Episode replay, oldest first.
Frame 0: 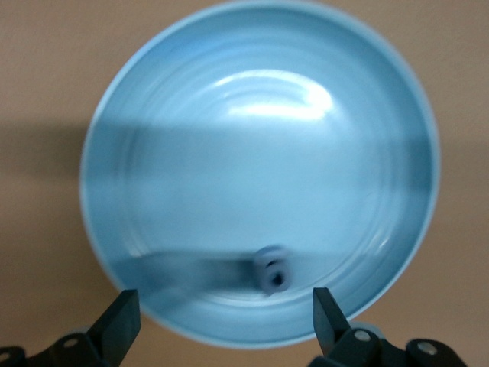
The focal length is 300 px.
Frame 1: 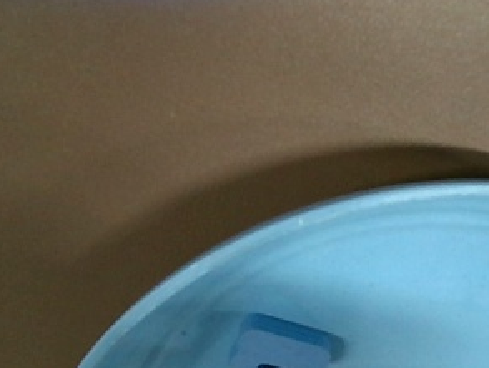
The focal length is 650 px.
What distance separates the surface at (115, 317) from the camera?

approx. 16.3 cm

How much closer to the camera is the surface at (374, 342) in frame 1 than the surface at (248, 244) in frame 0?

2.8 cm

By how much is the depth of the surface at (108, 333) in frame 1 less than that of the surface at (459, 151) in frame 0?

6.3 cm

